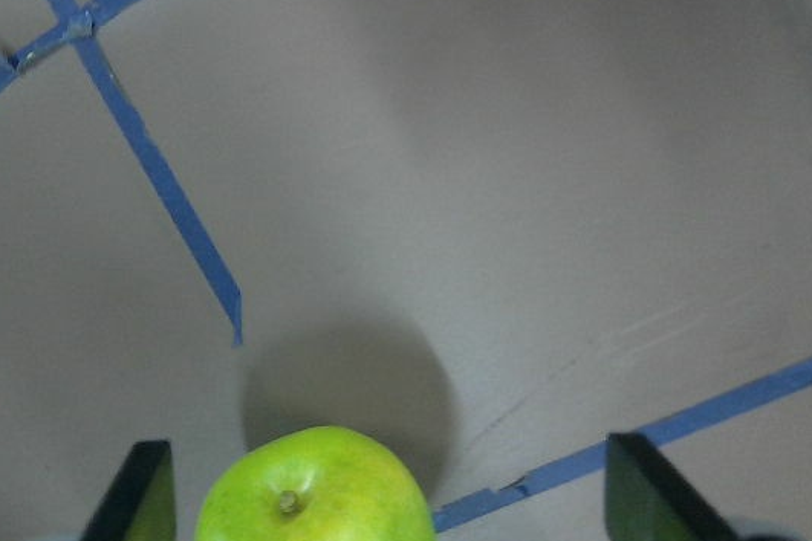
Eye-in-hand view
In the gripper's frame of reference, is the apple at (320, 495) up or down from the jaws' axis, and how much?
1.9 inches down.

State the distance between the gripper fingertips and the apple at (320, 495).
3.3 inches.

